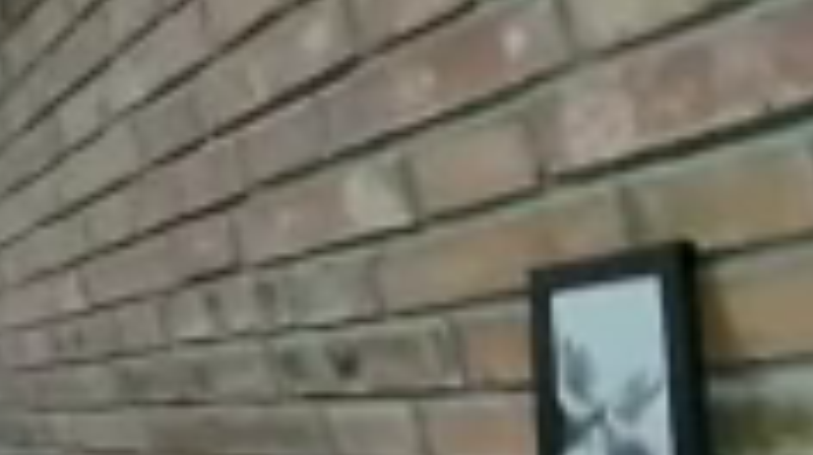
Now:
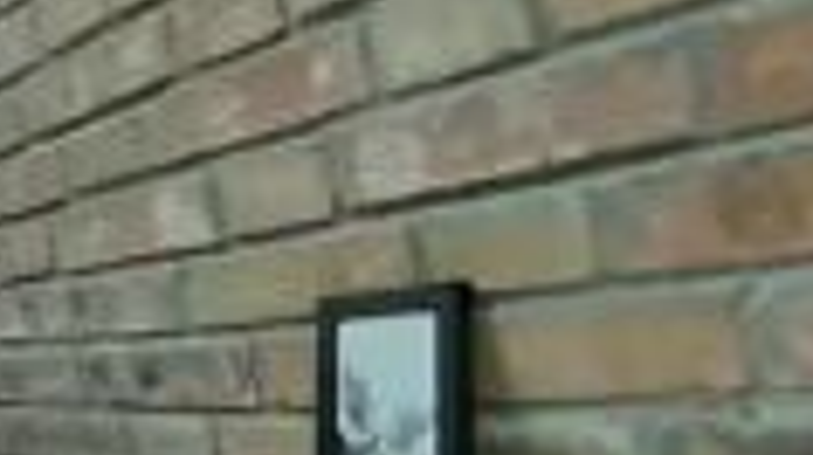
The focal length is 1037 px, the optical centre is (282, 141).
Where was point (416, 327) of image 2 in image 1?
[638, 292]
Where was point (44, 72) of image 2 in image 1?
[218, 66]
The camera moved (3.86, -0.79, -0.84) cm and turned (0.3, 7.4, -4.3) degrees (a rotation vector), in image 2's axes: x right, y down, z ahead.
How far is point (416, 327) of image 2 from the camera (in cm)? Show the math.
Match in image 1: (638, 292)
Lens distortion: too large to triangulate
Depth ~ 55.6 cm
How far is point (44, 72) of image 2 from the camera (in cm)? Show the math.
Match in image 1: (218, 66)
Lens distortion: small
Without the rotation = (218, 66) rotated by (-0.3, -7.4, 4.3) degrees = (88, 61)
Parallax in x = 88 - 44 = 44 px
Pixels from centre = 88 - 282 = -194 px
Depth = (focal length * move right - pixels from centre * move ahead) / parallax = (1037 * 3.86 - (-194) * (-0.84)) / 44 = (4002.82 - 162.96) / 44 = 3839.86 / 44 = 87.3 cm
